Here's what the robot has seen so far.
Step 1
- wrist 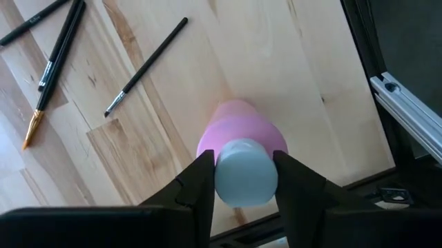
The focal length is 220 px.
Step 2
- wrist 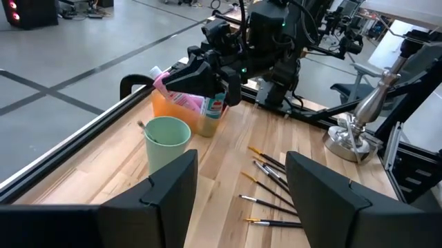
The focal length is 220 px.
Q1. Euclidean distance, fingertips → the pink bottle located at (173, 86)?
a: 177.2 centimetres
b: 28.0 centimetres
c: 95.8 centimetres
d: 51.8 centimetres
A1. b

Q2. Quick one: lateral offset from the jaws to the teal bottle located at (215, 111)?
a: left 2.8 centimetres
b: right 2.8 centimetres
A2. a

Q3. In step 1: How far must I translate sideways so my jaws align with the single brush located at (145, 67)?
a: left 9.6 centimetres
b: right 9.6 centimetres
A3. a

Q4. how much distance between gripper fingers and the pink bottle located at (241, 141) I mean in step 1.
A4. 1.4 centimetres

